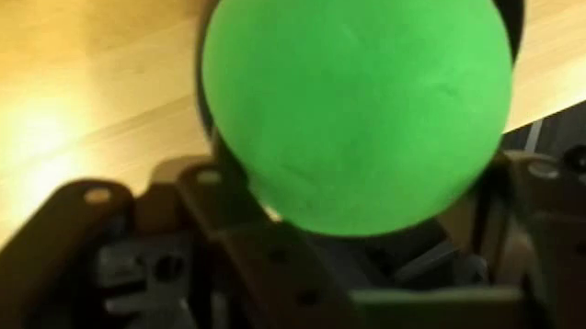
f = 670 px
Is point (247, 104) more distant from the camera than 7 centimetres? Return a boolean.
true
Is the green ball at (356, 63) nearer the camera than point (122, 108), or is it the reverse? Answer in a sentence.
The closer one is the green ball at (356, 63).
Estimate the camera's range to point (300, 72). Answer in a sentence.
The depth is 12.6 centimetres.
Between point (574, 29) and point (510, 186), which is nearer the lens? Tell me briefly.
Point (510, 186), it seems.
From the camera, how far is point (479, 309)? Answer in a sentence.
That's 9.7 centimetres.
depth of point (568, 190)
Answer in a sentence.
It's roughly 12.1 centimetres from the lens.
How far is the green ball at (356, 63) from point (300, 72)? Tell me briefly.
1.1 centimetres or so.
